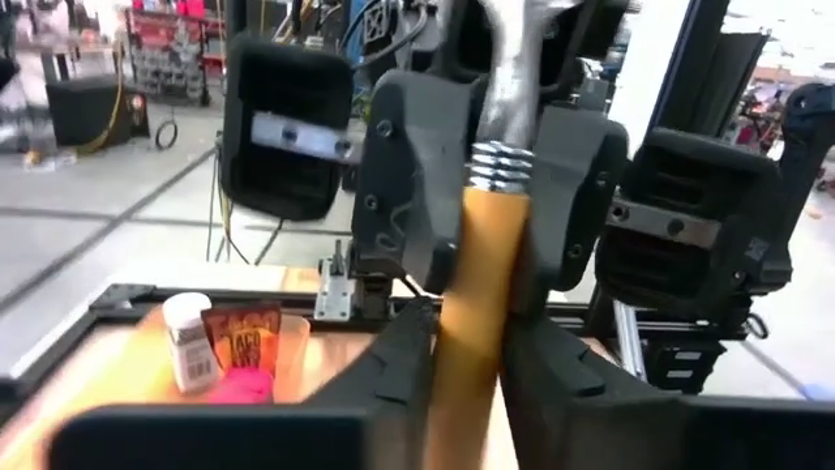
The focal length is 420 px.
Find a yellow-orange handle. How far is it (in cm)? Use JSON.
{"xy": [467, 346], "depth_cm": 8.9}
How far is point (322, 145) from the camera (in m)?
0.15
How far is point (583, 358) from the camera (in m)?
0.07
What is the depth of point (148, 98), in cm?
486.8
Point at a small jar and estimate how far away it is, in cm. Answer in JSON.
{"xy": [192, 354], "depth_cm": 45.0}
